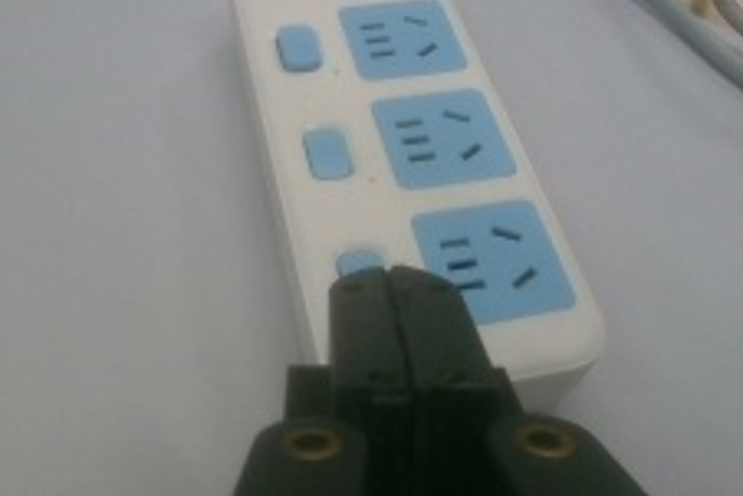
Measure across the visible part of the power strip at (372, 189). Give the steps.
Real size ≈ 7.3 cm
Edges: (277, 211), (524, 154)
Size in the image = √((524 − 277)² + (211 − 154)²) = 253 px
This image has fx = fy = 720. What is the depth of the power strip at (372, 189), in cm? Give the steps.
Distance from the camera = focal length × real size / size in the image = 720 × 7.3 / 253 = 20.8 cm
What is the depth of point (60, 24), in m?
0.264
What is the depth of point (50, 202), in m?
0.221
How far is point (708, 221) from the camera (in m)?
0.231
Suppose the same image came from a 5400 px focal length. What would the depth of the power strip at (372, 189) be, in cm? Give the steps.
Distance from the camera = focal length × real size / size in the image = 5400 × 7.3 / 253 = 155.8 cm
